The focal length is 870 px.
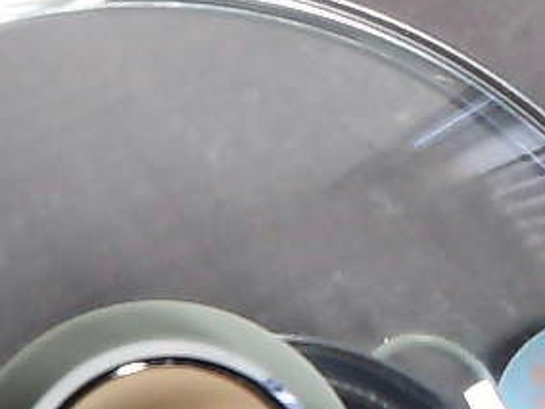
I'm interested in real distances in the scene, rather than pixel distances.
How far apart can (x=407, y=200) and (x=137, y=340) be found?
51.8 cm

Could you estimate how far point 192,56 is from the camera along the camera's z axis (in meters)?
0.634

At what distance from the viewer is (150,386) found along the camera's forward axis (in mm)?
108

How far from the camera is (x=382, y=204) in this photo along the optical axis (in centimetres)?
61.7

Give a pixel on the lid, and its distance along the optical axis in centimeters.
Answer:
(118,194), 58.8 centimeters

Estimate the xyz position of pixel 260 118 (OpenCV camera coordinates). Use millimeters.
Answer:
(-9, -62, 633)

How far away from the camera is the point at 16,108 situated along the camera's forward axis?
1.949 feet

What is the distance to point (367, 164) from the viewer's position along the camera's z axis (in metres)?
0.633

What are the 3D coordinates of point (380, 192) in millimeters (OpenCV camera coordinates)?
(75, -7, 622)

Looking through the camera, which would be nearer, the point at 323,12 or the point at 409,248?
the point at 323,12

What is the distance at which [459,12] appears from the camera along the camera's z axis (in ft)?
2.489

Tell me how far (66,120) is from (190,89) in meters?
0.093

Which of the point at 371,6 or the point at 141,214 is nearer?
the point at 141,214

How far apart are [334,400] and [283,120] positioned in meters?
0.519

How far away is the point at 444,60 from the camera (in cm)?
20.1

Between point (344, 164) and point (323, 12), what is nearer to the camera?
point (323, 12)

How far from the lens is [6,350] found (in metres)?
0.527

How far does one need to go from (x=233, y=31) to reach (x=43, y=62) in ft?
0.450
